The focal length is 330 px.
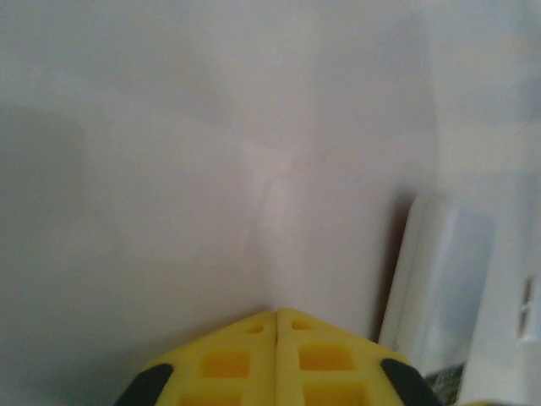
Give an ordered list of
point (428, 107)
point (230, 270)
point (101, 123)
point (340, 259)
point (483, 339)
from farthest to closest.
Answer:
point (483, 339) > point (428, 107) > point (340, 259) > point (230, 270) > point (101, 123)

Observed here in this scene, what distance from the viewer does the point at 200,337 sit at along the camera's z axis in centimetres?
7.9

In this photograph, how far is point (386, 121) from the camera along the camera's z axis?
0.120m

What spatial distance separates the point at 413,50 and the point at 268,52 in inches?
2.90

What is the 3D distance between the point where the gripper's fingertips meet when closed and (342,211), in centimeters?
4.1

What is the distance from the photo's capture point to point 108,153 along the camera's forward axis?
64 mm

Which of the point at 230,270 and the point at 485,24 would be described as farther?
the point at 485,24

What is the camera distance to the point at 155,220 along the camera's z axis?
0.070 m

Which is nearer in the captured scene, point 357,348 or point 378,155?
point 357,348

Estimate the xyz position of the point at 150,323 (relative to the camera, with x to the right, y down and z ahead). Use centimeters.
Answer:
(-2.6, 2.6, 7.1)

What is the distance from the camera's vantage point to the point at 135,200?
6.7 cm

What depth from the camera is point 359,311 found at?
0.119 metres

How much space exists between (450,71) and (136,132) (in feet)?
0.468

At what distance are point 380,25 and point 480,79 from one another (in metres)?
0.090

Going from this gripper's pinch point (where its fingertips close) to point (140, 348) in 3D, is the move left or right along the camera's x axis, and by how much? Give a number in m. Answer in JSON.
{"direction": "left", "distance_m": 0.029}

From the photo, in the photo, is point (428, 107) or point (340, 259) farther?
point (428, 107)

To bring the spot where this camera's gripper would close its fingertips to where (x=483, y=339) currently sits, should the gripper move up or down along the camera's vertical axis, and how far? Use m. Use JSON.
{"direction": "down", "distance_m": 0.050}

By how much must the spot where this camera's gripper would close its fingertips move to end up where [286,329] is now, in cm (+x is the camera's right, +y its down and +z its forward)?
(0.2, -0.5, -1.6)

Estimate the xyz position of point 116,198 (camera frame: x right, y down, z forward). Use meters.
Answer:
(-0.030, -0.001, 0.065)

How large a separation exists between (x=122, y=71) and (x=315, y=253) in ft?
0.230

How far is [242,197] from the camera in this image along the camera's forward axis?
0.274 ft

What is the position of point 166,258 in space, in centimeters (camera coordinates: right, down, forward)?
(-2.3, 1.2, 7.2)

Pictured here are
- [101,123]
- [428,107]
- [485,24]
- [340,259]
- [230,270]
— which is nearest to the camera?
[101,123]

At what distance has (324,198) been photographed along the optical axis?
10.2cm

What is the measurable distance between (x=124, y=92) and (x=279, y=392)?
2.43 inches

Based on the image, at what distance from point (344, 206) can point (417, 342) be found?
0.053 meters

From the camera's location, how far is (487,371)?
21.2 cm
